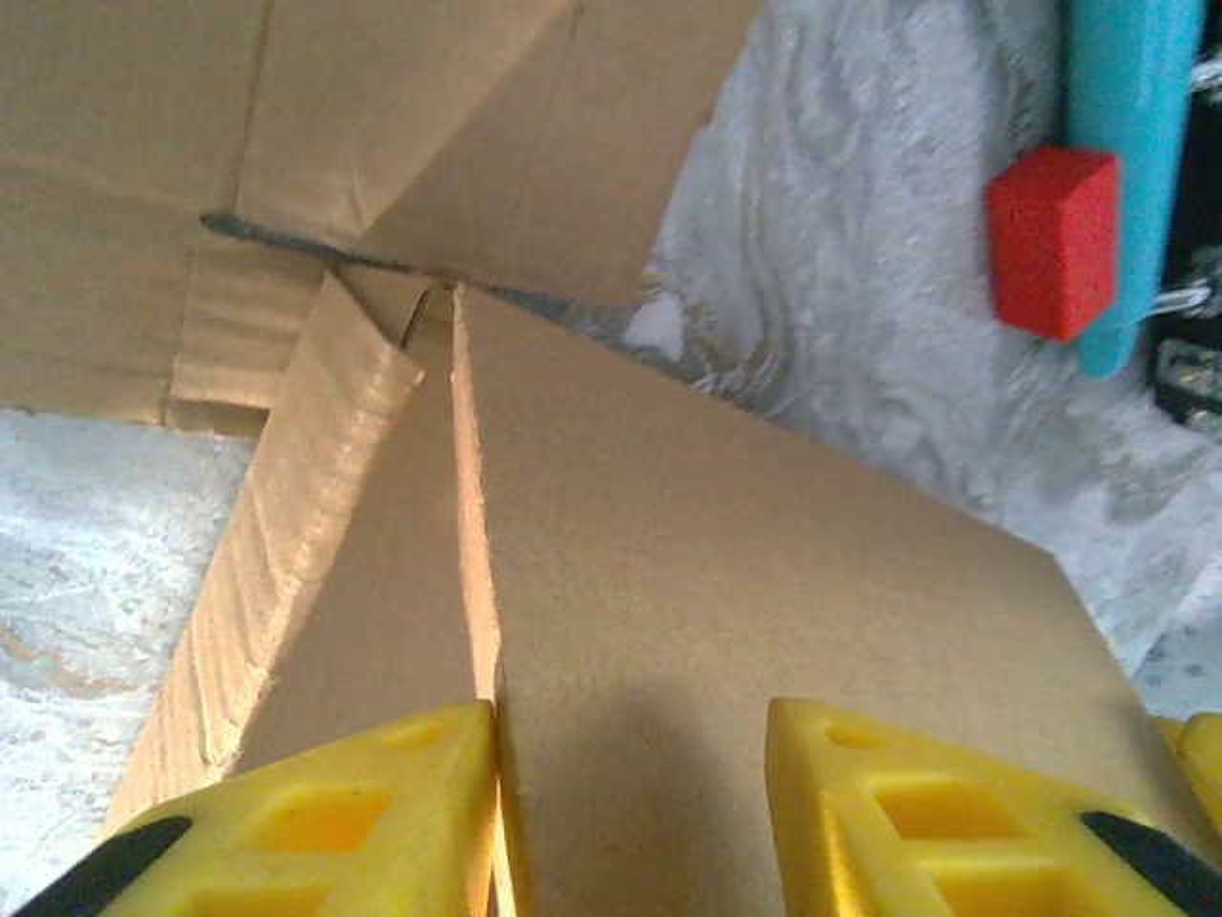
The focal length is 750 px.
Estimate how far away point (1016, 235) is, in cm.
26.0
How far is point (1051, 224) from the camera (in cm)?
24.6
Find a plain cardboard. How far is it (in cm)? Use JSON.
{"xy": [468, 138], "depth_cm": 16.4}
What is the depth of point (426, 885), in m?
0.063
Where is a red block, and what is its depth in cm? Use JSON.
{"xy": [1054, 205], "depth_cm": 24.1}
